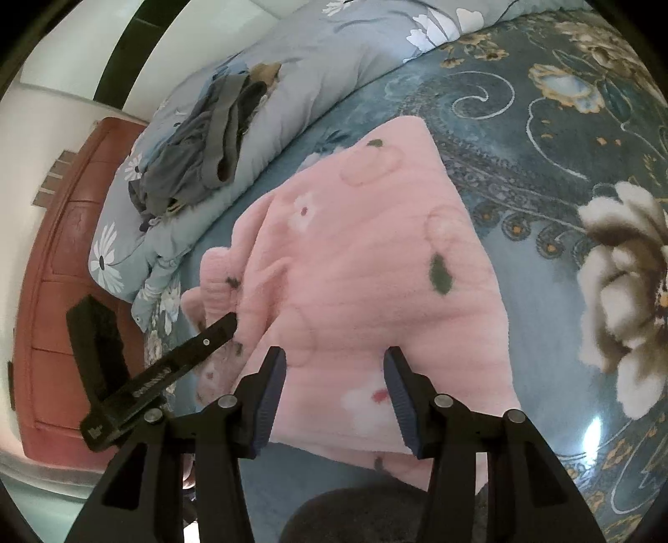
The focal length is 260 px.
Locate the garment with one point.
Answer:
[359, 259]

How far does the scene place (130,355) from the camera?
69.4cm

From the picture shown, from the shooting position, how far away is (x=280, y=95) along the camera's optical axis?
0.321 metres

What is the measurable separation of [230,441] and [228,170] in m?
0.417

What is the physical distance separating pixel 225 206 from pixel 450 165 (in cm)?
38.5

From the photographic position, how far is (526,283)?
0.431 ft

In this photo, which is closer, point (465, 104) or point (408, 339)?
point (408, 339)

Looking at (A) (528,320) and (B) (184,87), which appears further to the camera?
(B) (184,87)

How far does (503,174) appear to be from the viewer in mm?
151

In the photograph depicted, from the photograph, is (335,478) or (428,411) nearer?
(428,411)

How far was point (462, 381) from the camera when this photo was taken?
0.337 feet

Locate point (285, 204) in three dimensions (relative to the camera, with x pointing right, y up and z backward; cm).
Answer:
(-3.9, 6.7, -20.5)

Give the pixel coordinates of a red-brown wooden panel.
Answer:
(54, 272)

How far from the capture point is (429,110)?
0.204 m

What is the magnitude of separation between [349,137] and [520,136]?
194mm

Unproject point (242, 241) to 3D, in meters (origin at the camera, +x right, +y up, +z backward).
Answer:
(-0.081, 0.039, -0.223)

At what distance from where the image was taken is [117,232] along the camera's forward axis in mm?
577

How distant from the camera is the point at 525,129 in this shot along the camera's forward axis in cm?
13.8

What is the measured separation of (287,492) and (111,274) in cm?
77.9
